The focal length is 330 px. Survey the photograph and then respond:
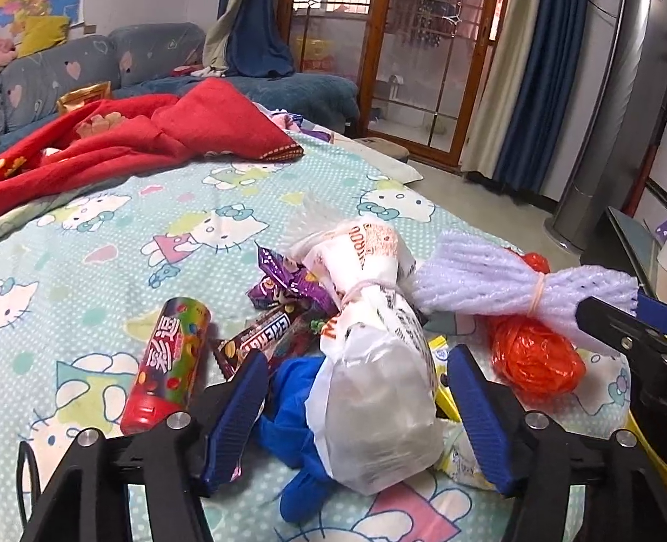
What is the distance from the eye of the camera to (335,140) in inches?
39.28

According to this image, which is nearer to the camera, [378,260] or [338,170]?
[378,260]

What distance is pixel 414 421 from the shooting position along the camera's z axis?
10.5 cm

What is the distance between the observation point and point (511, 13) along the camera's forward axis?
47.86 inches

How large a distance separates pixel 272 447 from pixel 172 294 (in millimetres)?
142

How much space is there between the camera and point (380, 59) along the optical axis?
2063 millimetres

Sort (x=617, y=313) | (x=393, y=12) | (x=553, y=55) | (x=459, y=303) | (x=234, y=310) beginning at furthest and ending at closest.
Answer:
(x=393, y=12), (x=553, y=55), (x=234, y=310), (x=459, y=303), (x=617, y=313)

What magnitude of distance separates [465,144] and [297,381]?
7.517 feet

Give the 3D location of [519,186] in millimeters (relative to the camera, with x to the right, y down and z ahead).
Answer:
(1105, -514, 1730)

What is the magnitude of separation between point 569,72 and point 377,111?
1.449 m

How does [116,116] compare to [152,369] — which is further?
[116,116]

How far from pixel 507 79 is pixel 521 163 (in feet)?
1.669

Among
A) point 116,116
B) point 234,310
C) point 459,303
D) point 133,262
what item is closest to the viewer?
point 459,303

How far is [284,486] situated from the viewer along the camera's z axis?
13.6cm

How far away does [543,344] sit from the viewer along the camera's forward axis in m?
0.169

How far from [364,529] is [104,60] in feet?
9.113

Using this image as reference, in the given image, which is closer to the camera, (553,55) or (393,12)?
(553,55)

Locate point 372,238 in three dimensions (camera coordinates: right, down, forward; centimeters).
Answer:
(2.1, -1.8, 18.3)

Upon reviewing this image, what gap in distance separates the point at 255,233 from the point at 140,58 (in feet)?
8.679

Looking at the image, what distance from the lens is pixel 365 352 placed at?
104 millimetres

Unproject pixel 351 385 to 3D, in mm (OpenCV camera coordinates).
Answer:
(6, 37, 103)

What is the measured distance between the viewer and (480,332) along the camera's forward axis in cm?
23.2

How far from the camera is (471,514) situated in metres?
0.124
